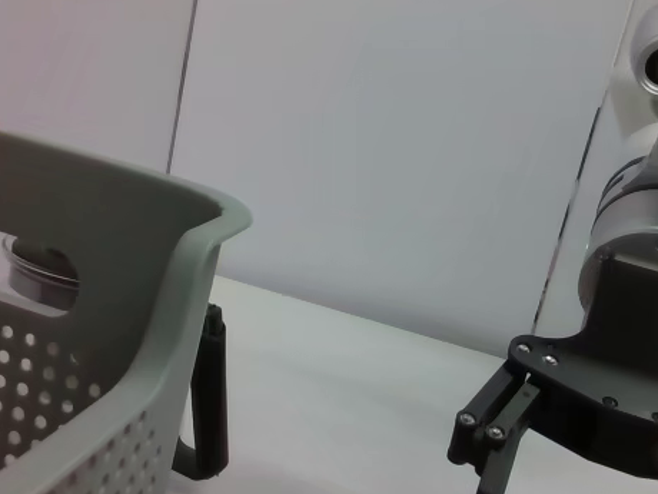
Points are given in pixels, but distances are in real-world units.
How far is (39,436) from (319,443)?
253mm

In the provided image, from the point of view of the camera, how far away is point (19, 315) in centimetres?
33.6

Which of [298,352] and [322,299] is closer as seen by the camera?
[298,352]

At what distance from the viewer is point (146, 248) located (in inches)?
12.40

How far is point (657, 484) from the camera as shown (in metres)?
0.62

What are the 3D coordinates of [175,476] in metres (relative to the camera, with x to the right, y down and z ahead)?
(-0.086, 0.128, 0.489)

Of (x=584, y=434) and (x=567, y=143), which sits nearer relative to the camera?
(x=584, y=434)

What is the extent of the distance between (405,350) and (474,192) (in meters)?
0.17

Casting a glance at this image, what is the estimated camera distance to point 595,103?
78.2cm

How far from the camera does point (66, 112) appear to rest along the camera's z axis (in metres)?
0.86

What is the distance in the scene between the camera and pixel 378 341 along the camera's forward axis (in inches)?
30.96

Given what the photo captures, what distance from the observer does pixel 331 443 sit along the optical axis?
1.866ft

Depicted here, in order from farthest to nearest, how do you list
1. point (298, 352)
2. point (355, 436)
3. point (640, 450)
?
point (298, 352), point (355, 436), point (640, 450)

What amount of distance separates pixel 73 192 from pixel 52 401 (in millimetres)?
81

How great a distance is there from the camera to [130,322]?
12.69 inches

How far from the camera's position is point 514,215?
0.82 m

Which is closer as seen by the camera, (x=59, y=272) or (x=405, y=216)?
(x=59, y=272)

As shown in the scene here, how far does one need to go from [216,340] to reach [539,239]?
18.12 inches

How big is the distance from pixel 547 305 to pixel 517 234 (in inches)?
3.00

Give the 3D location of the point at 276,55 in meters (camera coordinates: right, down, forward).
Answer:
(-0.049, -0.180, 0.831)

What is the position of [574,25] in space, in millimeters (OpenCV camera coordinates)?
(216, -196, 773)

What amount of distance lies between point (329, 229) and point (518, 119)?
0.21 meters

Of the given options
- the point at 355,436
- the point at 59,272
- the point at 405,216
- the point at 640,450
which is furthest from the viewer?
the point at 405,216
